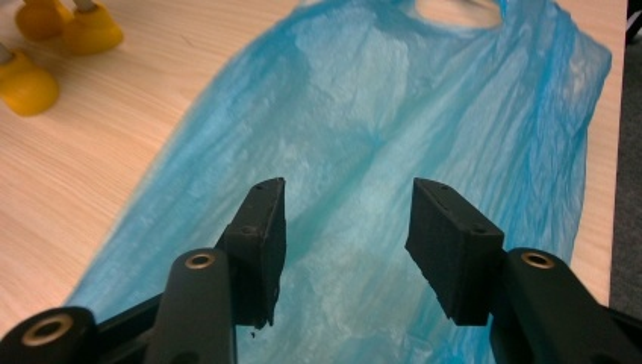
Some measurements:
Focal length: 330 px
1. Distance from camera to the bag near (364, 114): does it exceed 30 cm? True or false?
False
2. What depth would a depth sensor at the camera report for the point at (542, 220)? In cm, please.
Around 18.4 cm
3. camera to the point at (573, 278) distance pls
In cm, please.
Around 6.1 cm
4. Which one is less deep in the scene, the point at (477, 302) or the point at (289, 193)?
The point at (477, 302)
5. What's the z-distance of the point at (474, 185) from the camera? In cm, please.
Around 19.7 cm
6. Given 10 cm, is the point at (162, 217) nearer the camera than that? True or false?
False
